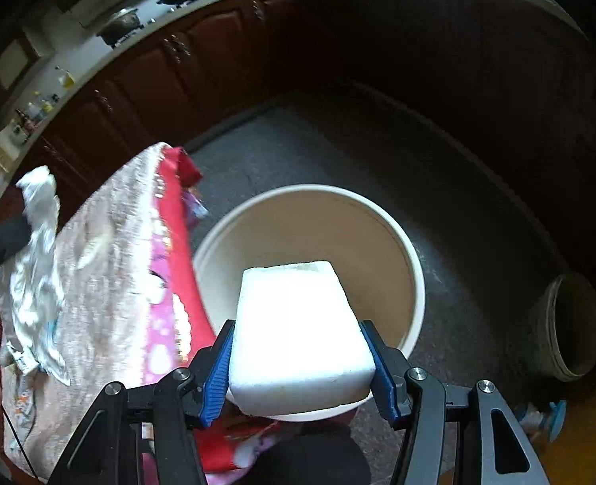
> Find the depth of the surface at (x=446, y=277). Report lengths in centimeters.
64.5cm.
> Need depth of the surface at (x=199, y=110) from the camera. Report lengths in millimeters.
1107mm.
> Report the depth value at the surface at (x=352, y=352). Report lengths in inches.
3.3in.
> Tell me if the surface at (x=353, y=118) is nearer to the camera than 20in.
No.
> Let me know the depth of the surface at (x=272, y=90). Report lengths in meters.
1.215m.
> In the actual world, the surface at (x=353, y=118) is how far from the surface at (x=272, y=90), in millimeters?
501mm.
